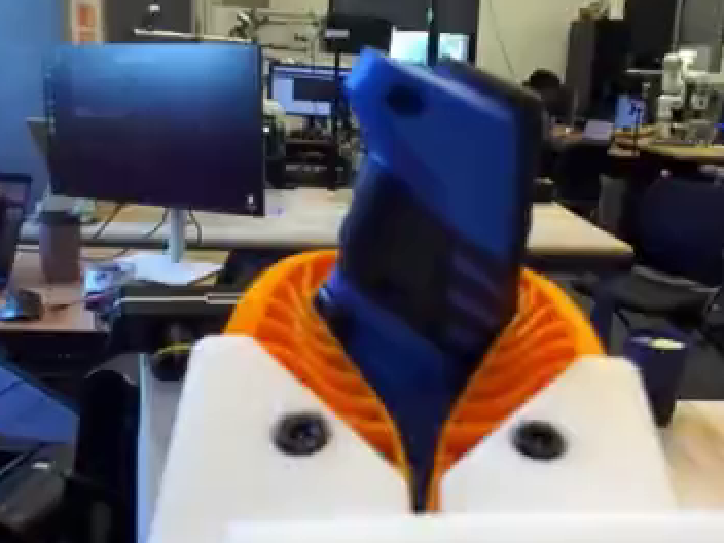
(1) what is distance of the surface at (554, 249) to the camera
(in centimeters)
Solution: The surface at (554, 249) appears at a camera distance of 204.1 cm.
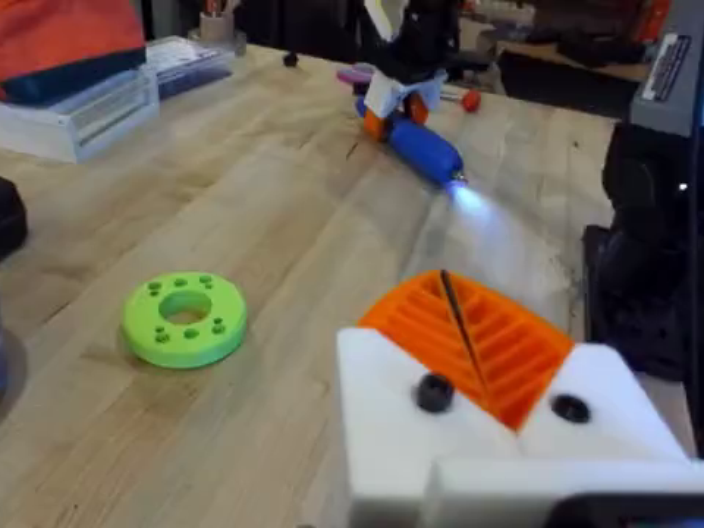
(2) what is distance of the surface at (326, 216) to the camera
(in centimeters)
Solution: The surface at (326, 216) appears at a camera distance of 54.5 cm.
